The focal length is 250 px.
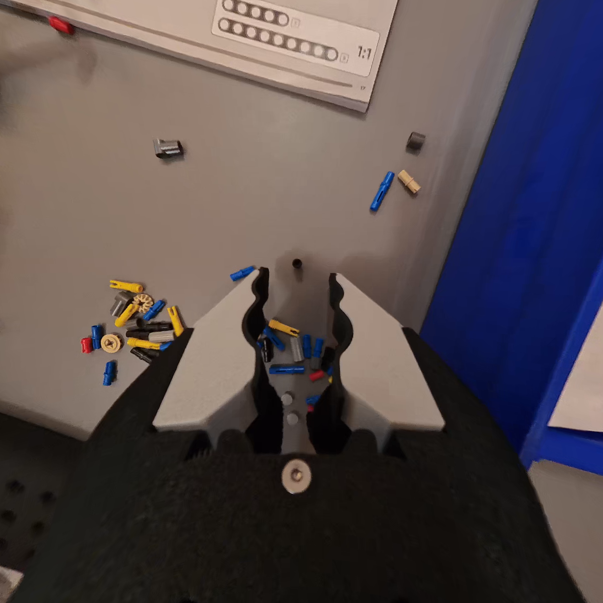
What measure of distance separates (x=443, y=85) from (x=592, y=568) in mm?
363

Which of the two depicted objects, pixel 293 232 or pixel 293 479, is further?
pixel 293 232

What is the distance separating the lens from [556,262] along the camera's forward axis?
8.2 centimetres

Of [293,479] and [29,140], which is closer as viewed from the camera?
[293,479]

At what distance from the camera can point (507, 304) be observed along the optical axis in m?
0.098

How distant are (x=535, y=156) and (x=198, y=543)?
170 millimetres

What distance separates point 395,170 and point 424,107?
4.0cm

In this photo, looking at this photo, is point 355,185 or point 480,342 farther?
point 355,185

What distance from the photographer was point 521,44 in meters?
0.150

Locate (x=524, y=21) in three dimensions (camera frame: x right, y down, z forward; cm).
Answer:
(13.2, -16.5, 14.9)

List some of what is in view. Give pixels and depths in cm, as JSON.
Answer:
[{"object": "grey table", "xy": [228, 195], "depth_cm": 16.2}]

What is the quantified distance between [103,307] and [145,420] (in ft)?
0.475

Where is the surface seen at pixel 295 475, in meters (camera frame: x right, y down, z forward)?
(-0.001, 0.036, 0.052)

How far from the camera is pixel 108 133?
157 millimetres

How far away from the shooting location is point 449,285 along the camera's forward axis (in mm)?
150

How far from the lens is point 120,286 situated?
0.164 meters

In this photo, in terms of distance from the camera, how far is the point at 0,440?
16.4 cm

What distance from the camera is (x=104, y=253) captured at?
166 millimetres
